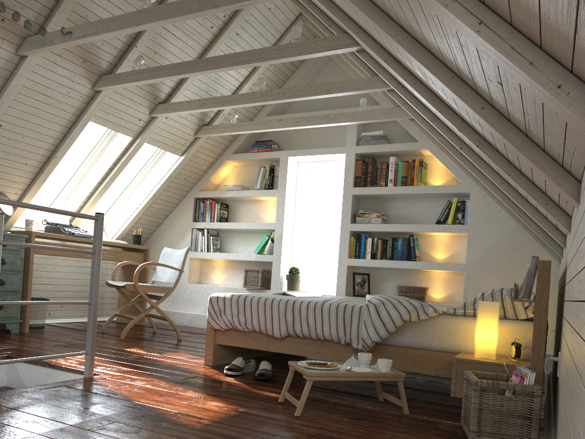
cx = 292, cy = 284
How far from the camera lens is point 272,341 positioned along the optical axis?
2897 millimetres

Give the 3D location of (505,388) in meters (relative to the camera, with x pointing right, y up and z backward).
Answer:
(0.78, -0.38, -1.84)

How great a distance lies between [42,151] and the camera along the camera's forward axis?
392cm

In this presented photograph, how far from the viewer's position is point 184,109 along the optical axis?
410 cm

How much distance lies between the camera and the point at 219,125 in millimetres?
4676

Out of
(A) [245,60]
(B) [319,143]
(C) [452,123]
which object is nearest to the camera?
(C) [452,123]

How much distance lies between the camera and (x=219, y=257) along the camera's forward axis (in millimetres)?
5284

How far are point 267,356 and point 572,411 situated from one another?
2.75 metres

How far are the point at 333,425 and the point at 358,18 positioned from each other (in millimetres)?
1636

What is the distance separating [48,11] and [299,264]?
2.98 meters

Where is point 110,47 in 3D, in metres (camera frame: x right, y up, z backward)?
(-1.29, 1.68, -3.56)

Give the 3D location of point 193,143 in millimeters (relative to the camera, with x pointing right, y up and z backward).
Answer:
(-961, 1367, -4869)

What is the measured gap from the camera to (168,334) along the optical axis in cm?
453

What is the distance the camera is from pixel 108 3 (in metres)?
3.30

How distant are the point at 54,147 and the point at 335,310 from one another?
2753mm

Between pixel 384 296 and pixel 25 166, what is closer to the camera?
pixel 384 296

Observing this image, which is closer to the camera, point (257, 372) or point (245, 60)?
point (257, 372)

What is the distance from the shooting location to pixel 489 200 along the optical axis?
4.08m

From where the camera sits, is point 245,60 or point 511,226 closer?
point 245,60

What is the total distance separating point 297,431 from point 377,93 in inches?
142

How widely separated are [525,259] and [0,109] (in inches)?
156

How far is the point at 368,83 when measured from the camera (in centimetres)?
339

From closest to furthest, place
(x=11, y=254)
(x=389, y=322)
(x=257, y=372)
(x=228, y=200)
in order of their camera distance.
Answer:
(x=389, y=322)
(x=257, y=372)
(x=11, y=254)
(x=228, y=200)
